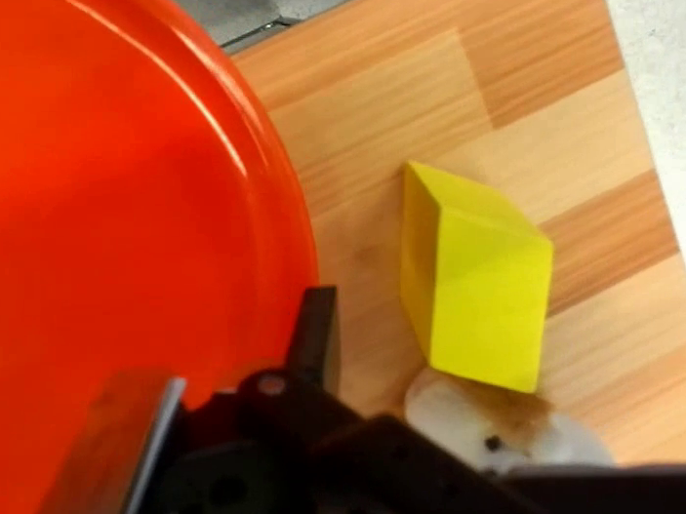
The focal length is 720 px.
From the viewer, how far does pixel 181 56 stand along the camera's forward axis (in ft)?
0.555

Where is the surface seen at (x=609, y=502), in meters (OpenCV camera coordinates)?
(0.032, 0.029, 0.084)

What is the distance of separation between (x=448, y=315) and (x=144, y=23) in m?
0.096

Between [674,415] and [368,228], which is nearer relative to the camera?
[368,228]

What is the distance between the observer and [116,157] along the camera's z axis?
181 mm

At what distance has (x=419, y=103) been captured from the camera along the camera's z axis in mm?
187

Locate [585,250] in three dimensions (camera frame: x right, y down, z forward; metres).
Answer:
(0.071, -0.002, 0.205)

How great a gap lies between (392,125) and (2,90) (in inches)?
3.65

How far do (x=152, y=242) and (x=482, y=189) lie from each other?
0.283 ft

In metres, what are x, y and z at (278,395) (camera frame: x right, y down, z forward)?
(-0.009, 0.021, 0.110)

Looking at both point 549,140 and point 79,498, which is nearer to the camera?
point 79,498

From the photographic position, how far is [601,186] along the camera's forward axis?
0.652 ft

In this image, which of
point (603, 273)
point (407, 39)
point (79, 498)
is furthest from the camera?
point (603, 273)

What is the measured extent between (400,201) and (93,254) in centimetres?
8.0

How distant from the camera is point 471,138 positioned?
0.191m

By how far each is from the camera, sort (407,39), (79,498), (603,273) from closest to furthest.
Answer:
(79,498) → (407,39) → (603,273)

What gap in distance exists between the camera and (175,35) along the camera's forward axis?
0.542 ft

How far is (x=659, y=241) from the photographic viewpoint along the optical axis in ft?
0.677

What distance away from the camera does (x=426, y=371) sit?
20.6 cm

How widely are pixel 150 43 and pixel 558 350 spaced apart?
0.466ft

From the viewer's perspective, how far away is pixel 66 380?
0.647 feet
